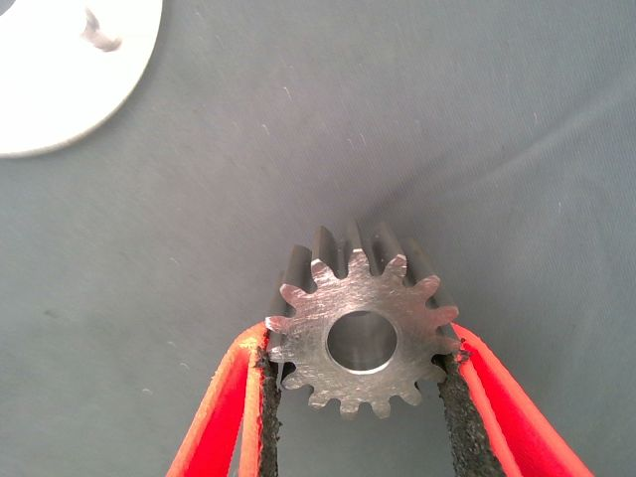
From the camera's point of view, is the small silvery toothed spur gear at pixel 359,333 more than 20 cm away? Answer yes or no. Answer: No
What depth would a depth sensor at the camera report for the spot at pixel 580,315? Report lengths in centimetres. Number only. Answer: 17.5
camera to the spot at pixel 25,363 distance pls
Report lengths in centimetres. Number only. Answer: 17.5
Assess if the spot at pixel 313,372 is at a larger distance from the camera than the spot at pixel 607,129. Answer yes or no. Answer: No
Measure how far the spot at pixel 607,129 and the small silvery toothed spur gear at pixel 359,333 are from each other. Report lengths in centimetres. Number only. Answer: 14.8
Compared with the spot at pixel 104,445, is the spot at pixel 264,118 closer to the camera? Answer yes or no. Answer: Yes
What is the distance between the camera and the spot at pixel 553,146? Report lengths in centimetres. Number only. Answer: 15.8
